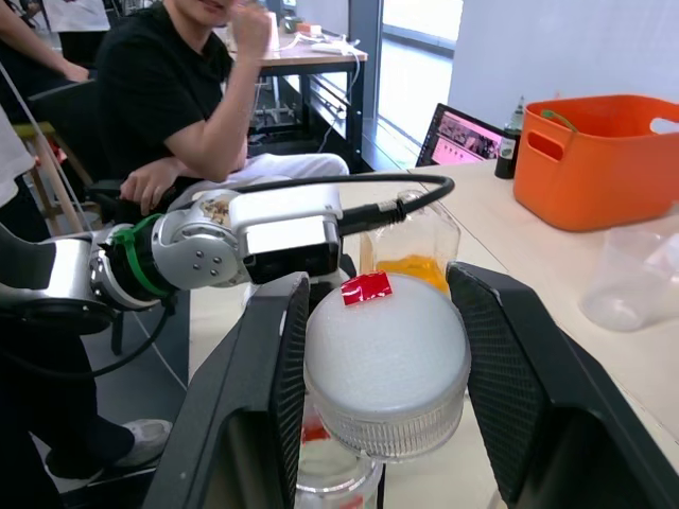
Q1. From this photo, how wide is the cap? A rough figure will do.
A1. approx. 34 millimeters

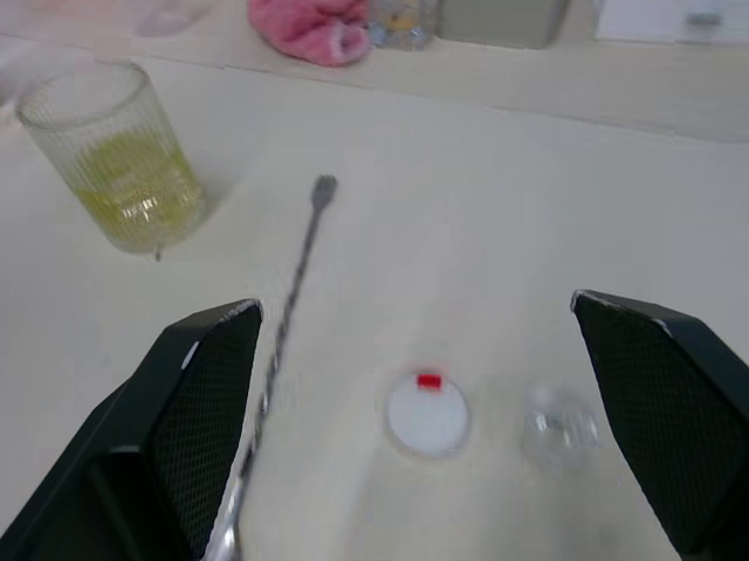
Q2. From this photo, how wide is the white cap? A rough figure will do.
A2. approx. 39 millimeters

